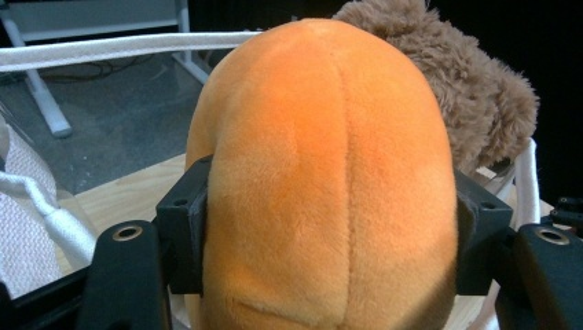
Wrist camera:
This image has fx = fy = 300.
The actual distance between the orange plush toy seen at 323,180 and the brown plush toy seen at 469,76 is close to 5.7 in.
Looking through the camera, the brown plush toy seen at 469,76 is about 6.4 in away.
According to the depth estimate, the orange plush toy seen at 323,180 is 2.5 in from the camera.
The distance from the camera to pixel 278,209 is 2.6 in.
